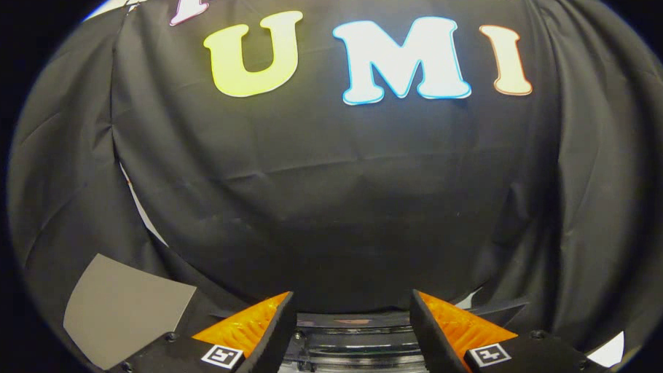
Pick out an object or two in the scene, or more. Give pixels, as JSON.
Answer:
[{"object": "lid", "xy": [355, 339]}, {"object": "grey panel", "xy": [122, 310]}]

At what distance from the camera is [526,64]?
1.562 ft

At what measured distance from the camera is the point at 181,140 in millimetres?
702

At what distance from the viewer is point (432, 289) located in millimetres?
916

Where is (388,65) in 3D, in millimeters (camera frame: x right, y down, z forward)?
(145, -388, 566)

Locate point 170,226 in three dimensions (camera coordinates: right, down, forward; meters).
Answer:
(-0.683, 0.175, 0.826)

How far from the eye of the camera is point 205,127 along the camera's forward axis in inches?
27.08

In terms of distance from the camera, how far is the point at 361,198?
73.5 cm

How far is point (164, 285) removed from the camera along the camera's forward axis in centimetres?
25.6

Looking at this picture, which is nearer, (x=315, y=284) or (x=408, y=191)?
(x=408, y=191)

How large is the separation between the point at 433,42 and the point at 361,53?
212 mm

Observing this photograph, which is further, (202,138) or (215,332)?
(202,138)

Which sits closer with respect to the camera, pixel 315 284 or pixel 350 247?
pixel 350 247

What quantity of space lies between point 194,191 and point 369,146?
641 mm

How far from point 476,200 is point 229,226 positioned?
0.907 metres

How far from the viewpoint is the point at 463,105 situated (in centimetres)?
57.8

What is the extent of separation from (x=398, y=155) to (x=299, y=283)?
730 millimetres

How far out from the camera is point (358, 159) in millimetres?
688
